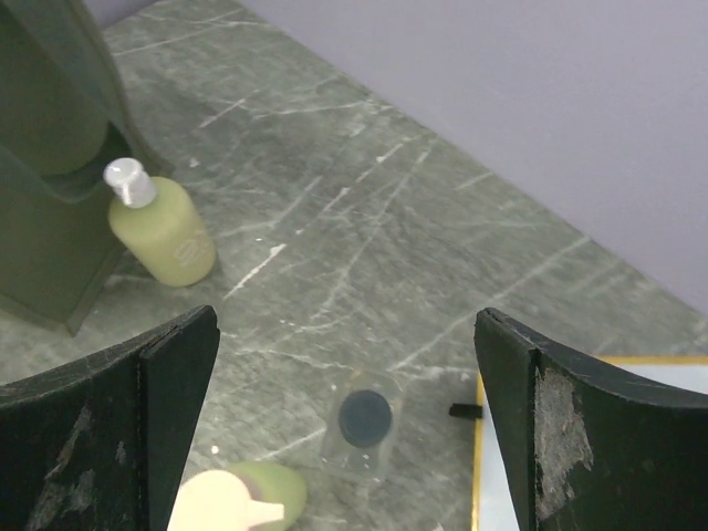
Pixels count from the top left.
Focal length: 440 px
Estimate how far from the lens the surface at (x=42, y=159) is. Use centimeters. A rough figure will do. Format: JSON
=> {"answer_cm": 38}
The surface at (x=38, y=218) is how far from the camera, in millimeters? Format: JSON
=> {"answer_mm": 406}
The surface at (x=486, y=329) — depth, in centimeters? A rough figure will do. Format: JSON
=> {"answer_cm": 14}
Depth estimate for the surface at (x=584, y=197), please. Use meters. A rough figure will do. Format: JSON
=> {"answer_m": 0.52}
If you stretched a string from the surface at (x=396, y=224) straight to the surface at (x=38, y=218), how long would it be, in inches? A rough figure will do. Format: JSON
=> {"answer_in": 15}
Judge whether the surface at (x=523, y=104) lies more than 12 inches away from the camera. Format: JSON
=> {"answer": true}
